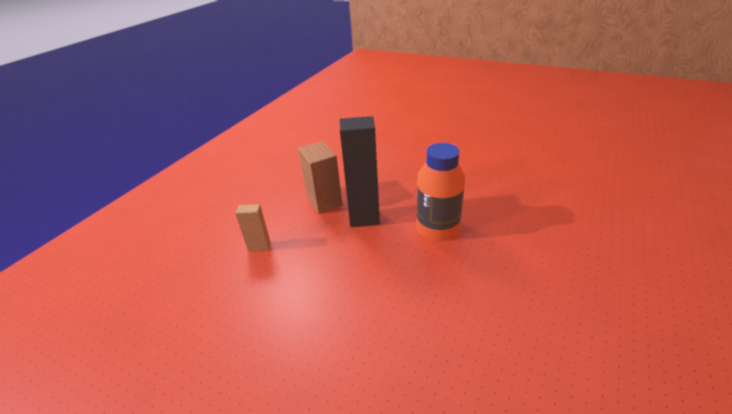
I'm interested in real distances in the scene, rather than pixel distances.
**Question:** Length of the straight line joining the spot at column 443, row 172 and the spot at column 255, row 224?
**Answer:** 0.19 metres

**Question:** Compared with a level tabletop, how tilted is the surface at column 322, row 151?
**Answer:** 0°

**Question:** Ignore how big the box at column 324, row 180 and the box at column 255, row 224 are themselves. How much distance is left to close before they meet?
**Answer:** 0.06 metres

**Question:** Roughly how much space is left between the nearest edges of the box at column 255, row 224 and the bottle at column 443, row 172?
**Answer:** 0.15 metres

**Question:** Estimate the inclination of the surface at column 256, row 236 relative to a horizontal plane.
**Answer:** 90°

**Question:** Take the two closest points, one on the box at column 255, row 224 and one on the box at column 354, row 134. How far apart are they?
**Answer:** 0.08 metres

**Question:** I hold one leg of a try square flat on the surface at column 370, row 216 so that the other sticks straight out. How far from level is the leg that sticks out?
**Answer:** 0°

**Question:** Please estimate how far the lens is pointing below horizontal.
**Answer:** 38°

